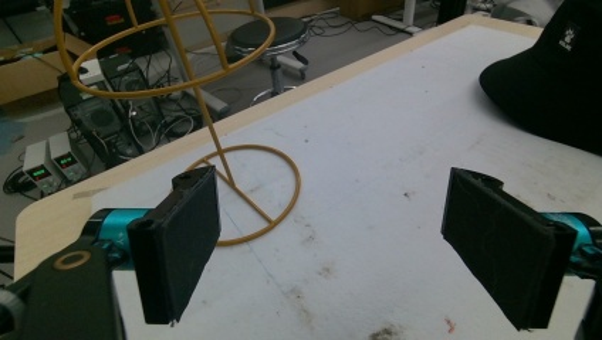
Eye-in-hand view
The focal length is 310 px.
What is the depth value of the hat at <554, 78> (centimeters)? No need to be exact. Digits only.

39

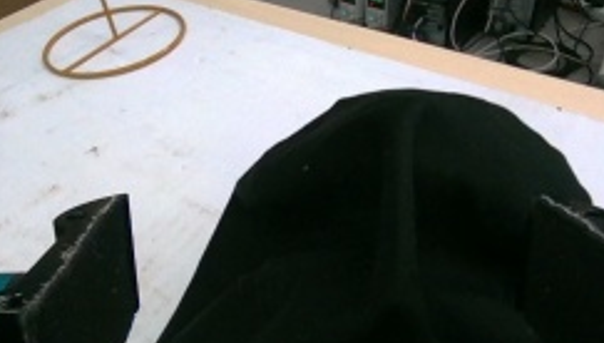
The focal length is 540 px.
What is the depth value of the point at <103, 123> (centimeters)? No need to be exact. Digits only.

48

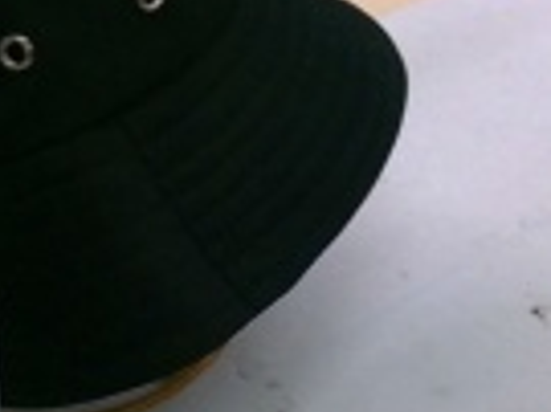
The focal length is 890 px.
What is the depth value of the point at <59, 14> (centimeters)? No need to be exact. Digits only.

22

